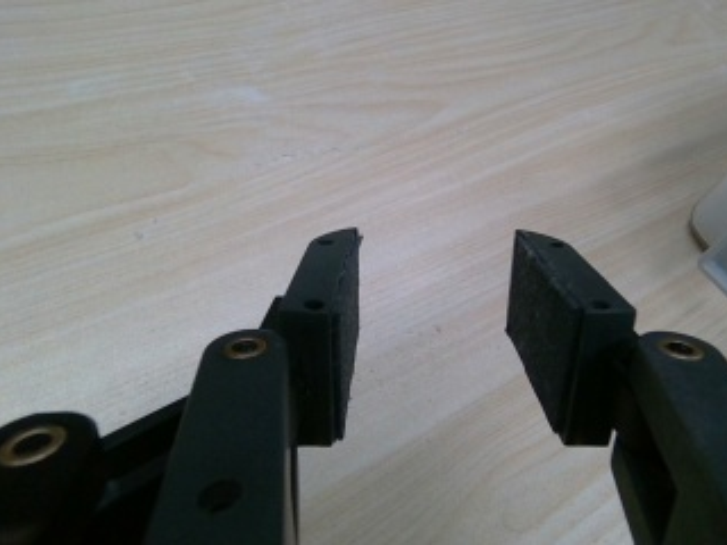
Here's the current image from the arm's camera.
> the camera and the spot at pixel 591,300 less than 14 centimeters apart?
Yes
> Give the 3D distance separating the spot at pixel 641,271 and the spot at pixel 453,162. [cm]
9.4
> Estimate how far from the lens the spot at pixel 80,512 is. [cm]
5.7
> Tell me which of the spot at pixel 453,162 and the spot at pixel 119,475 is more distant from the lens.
spot at pixel 453,162
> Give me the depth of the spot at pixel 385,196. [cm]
20.2
